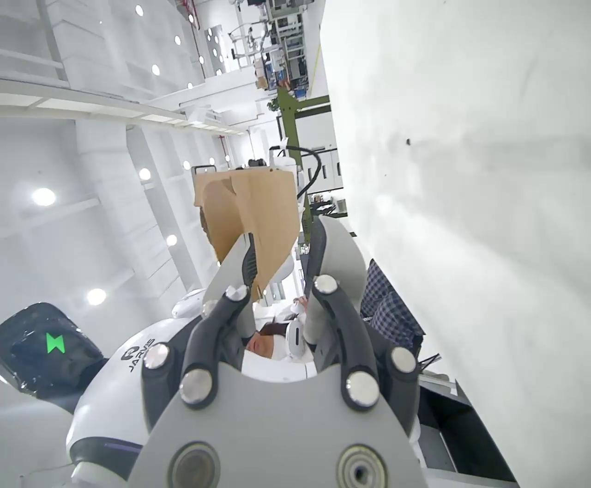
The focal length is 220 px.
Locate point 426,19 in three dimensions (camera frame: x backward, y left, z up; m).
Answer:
(-0.166, -0.115, 0.180)

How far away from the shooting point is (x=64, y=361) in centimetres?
42.9

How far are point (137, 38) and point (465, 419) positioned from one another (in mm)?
6954

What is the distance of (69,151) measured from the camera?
11.232 feet

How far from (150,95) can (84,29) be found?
1.451 m

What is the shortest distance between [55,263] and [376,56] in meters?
4.516

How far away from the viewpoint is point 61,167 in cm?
327.2

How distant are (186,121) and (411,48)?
5821 mm

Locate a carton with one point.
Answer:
[262, 208]

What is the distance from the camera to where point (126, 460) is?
30.2cm

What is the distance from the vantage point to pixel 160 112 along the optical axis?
14.015ft

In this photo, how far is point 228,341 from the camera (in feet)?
0.249

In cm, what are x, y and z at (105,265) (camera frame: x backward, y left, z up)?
(-367.4, 319.2, -55.6)

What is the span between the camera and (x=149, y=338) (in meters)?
0.433

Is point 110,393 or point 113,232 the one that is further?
point 113,232

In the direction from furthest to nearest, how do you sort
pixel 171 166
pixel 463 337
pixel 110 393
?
pixel 171 166
pixel 110 393
pixel 463 337

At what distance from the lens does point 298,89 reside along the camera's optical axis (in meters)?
4.669

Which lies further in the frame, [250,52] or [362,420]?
[250,52]
